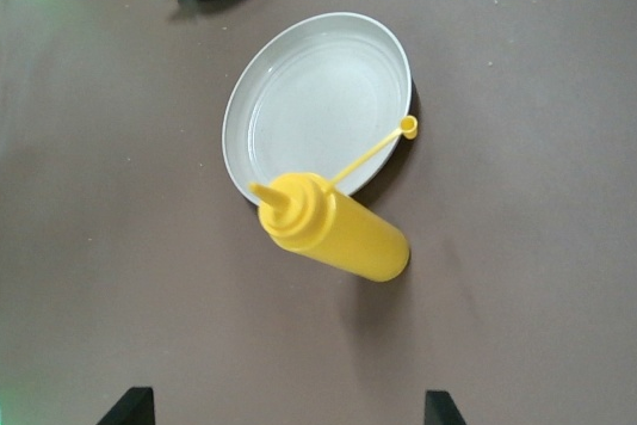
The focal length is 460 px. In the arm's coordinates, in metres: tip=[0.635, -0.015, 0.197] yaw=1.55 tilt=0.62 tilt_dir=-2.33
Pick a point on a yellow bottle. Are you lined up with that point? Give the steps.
Yellow bottle: at (314, 221)
Going straight down, the gripper lands at: (436, 382)
Error right in the image ≈ -0.021 m
Error up in the image ≈ 0.086 m
Image right, in the arm's axes = (cos(yaw), sin(yaw)) = (cos(1.55), sin(1.55)) = (0.021, 1.000)
Image up, in the arm's axes = (-sin(yaw), cos(yaw)) = (-1.000, 0.021)
Move = error right × image right + error up × image up = -0.021 × (0.021, 1.000) + 0.086 × (-1.000, 0.021) = (-0.086, -0.019) m
Target = tip + move = (0.635, -0.015) + (-0.086, -0.019) = (0.549, -0.034) m
Distance to move = √((-0.086)² + (-0.019)²) = 0.088 m
Lined up (within 0.02 m)? 0.088 ≥ 0.02, so no
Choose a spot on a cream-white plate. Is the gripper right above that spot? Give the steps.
Cream-white plate: at (325, 90)
Going straight down, the gripper lands at: (436, 382)
Error right in the image ≈ -0.084 m
Error up in the image ≈ 0.266 m
Image right, in the arm's axes = (cos(yaw), sin(yaw)) = (cos(1.55), sin(1.55)) = (0.021, 1.000)
Image up, in the arm's axes = (-sin(yaw), cos(yaw)) = (-1.000, 0.021)
Move = error right × image right + error up × image up = -0.084 × (0.021, 1.000) + 0.266 × (-1.000, 0.021) = (-0.268, -0.078) m
Target = tip + move = (0.635, -0.015) + (-0.268, -0.078) = (0.367, -0.093) m
Distance to move = √((-0.268)² + (-0.078)²) = 0.279 m
Lined up (within 0.02 m)? 0.279 ≥ 0.02, so no
